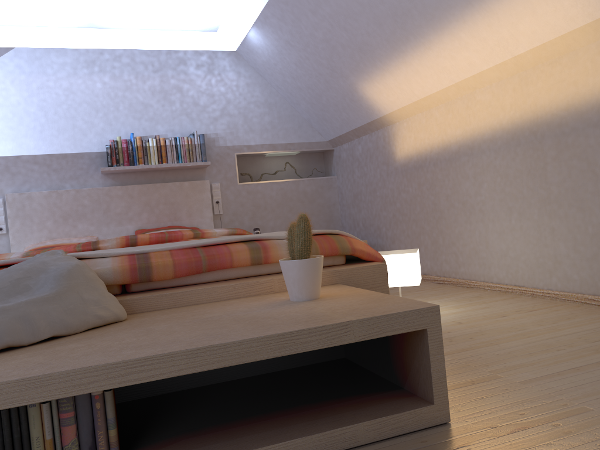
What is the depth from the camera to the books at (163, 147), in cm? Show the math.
Edge pixels: (159, 135), (163, 163)
Physical size across the line of sight: about 25.3 cm
Size in pixels = sqrt((163 - 159)^2 + (163 - 135)^2) = 28 px
Focal length: about 520 px
Distance = focal length * physical size / size in pixels = 520 * 25.3 / 28 = 469.9 cm
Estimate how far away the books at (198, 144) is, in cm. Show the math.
Edge pixels: (195, 130), (203, 161)
Physical size across the line of sight: about 29.2 cm
Size in pixels = sqrt((203 - 195)^2 + (161 - 130)^2) = 32 px
Distance = focal length * physical size / size in pixels = 520 * 29.2 / 32 = 474.5 cm
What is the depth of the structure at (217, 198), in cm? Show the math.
Edge pixels: (215, 183), (218, 214)
Physical size across the line of sight: about 29.2 cm
Size in pixels = sqrt((218 - 215)^2 + (214 - 183)^2) = 31 px
Distance = focal length * physical size / size in pixels = 520 * 29.2 / 31 = 489.8 cm
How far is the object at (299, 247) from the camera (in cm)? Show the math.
Edge pixels: (291, 223), (313, 299)
Physical size across the line of sight: about 25.5 cm
Size in pixels = sqrt((313 - 291)^2 + (299 - 223)^2) = 79 px
Distance = focal length * physical size / size in pixels = 520 * 25.5 / 79 = 167.8 cm
